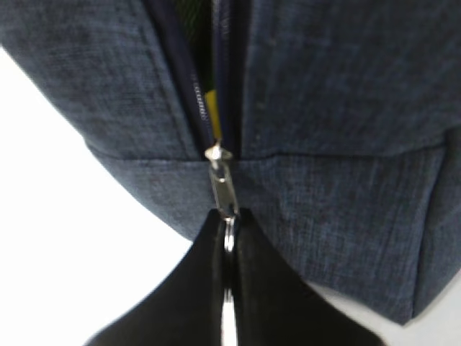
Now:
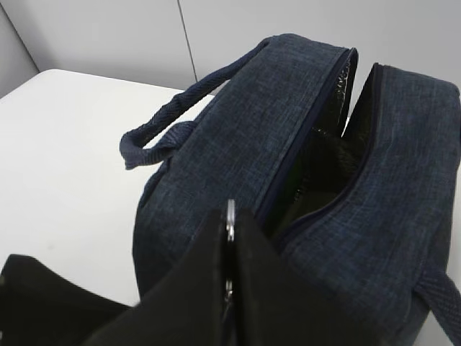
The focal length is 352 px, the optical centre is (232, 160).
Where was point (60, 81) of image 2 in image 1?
out of view
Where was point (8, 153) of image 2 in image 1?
out of view
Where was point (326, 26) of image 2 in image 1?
out of view
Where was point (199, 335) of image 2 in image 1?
on the gripper
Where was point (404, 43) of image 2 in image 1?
out of view
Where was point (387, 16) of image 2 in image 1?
out of view
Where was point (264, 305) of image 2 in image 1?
on the gripper
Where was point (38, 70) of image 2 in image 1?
out of view
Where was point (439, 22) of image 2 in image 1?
out of view
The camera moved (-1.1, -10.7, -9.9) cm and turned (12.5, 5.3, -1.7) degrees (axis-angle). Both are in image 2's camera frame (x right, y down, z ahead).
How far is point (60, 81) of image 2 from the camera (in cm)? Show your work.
In image 1: out of view, so can't triangulate
Depth by eye ≈ 67.2 cm
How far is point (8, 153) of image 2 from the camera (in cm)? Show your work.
In image 1: out of view, so can't triangulate
Depth by eye ≈ 53.4 cm
